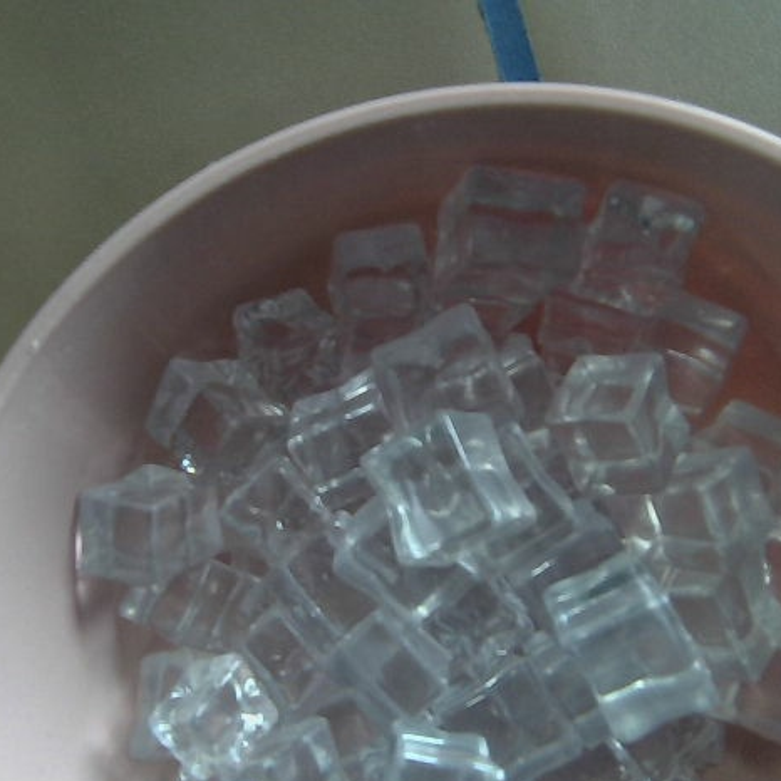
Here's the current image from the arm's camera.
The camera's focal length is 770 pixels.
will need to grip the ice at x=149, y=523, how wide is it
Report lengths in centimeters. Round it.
Best guess: 3 centimeters.
